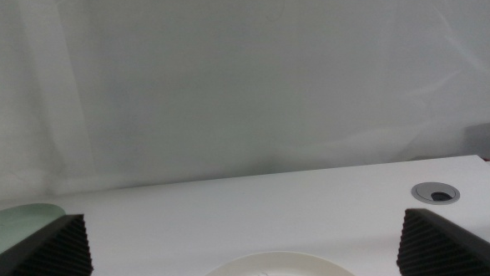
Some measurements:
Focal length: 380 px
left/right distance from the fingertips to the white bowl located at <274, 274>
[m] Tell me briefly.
Looks like 0.038 meters to the right.
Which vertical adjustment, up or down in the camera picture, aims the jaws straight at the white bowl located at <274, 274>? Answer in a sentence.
Camera frame says down.
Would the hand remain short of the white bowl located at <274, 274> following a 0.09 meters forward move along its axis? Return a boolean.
true
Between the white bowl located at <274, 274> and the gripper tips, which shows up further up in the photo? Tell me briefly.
The gripper tips are further up in the photo.
